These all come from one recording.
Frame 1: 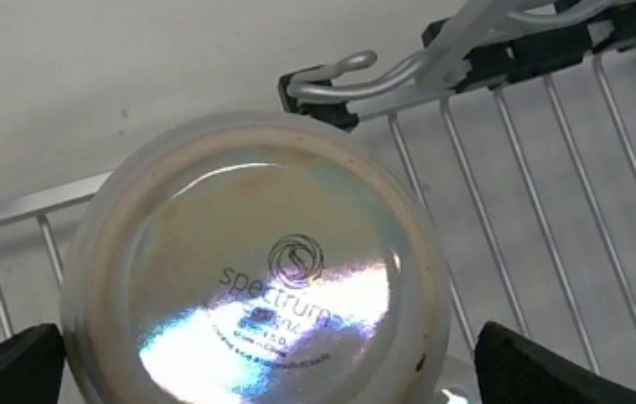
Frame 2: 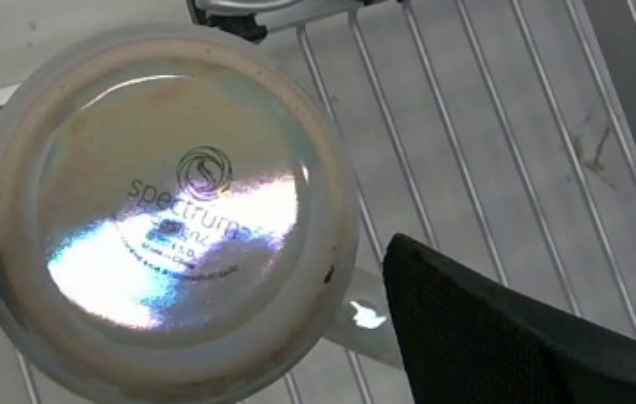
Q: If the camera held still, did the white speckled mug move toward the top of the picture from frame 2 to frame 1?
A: No
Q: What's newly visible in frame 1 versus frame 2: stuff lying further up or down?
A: Up
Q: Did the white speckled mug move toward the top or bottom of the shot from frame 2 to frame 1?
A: Bottom
